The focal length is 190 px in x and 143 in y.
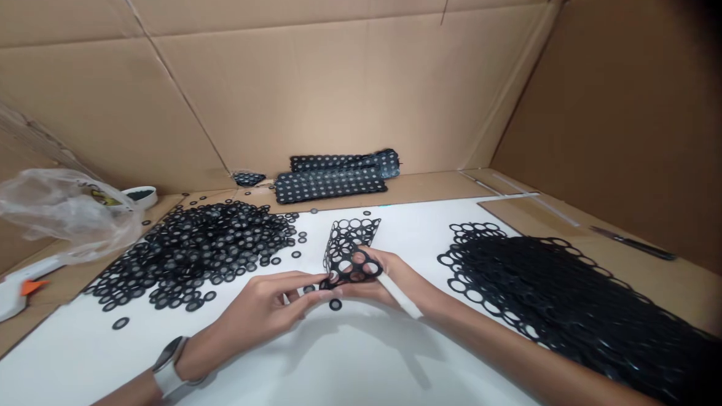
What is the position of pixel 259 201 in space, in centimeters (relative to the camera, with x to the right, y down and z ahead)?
(-28.3, -0.5, 50.8)

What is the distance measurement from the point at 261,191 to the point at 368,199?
32.6 centimetres

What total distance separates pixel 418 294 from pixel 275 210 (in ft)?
1.26

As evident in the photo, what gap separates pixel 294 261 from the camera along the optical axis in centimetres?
35.6

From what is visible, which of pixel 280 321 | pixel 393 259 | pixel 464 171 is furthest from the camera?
pixel 464 171

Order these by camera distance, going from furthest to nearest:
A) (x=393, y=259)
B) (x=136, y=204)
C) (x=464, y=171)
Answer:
(x=464, y=171)
(x=136, y=204)
(x=393, y=259)

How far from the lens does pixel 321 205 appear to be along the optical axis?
19.69 inches

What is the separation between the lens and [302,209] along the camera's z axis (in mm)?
488

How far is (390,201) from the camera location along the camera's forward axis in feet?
1.77

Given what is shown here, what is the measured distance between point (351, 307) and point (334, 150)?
48.1 cm

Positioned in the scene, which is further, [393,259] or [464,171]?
[464,171]

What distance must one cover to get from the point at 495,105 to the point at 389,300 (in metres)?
0.63

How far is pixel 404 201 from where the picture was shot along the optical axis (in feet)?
1.79

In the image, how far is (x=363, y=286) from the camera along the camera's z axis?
26.3 centimetres

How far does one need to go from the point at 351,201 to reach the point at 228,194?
374 millimetres

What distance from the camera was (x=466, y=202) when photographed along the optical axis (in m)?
0.56

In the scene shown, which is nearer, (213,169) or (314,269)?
(314,269)

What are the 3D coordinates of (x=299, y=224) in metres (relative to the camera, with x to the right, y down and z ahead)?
(-0.144, 0.068, 0.443)

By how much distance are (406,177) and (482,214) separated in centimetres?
24.0

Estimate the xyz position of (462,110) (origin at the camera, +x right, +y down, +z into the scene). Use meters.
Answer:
(0.249, -0.310, 0.535)

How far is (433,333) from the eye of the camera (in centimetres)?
28.1

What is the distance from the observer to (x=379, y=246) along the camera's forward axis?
0.41m

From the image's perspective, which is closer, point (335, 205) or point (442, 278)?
point (442, 278)
